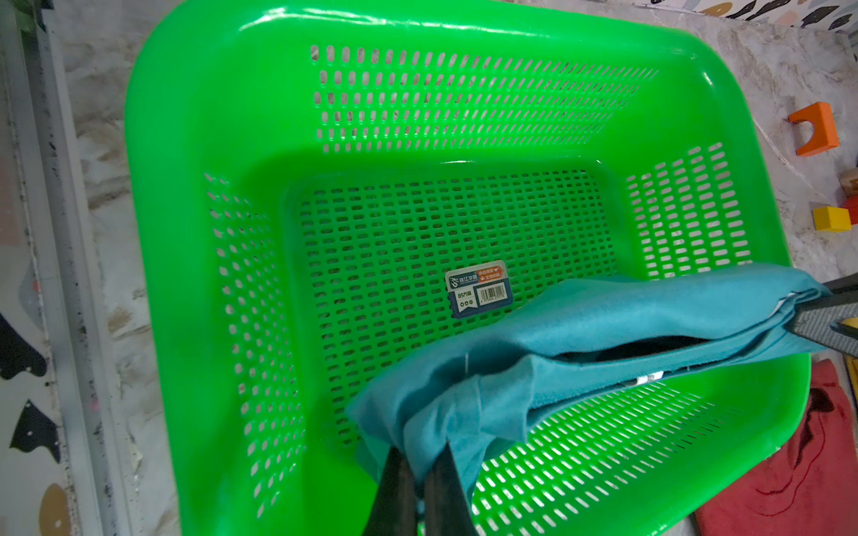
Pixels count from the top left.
What's the grasp width for the small label at 478,285 (centimeters)? Number only.

3.4

Report the depth value at the small label at 478,285. Answer in centimeters. Number only.

23.2

